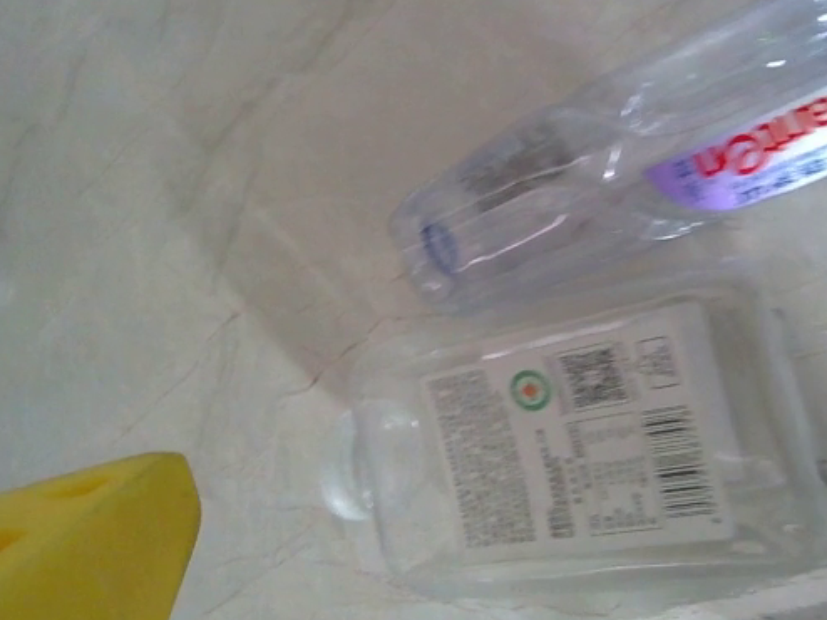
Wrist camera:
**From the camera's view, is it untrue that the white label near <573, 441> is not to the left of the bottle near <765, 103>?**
yes

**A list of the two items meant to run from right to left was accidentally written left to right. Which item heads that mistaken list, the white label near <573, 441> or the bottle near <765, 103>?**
the white label

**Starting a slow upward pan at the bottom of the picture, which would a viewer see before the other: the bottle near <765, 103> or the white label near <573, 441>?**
the white label

